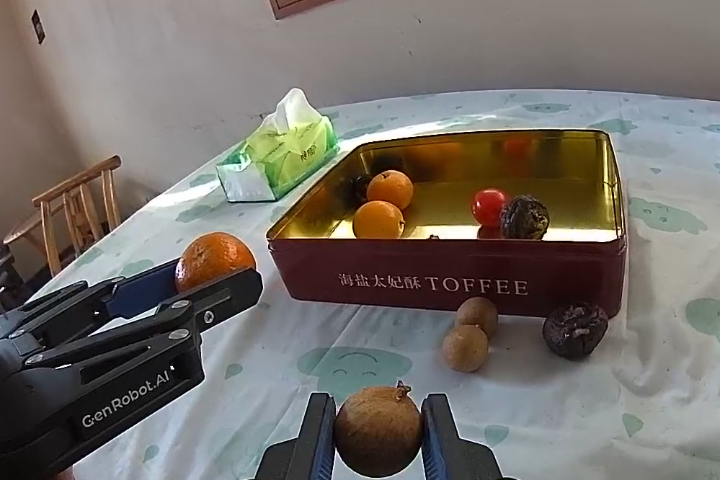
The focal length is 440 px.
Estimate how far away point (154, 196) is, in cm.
186.3
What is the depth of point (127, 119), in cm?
158.9
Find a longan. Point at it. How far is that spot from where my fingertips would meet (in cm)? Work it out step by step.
Where the fingertips would meet: pixel (381, 416), depth ≈ 12.9 cm
Longan: pixel (378, 431), depth ≈ 10.8 cm
Ahead = object depth − fingertip depth = 10.8 − 12.9 = -2.1 cm
Right of the fingertips ≈ -0.1 cm
Down from the fingertips ≈ -0.2 cm
Distance = √(ahead² + right² + down²) = √((-2.1)² + (-0.1)² + (-0.2)²) = 2.1 cm
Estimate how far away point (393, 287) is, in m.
0.277
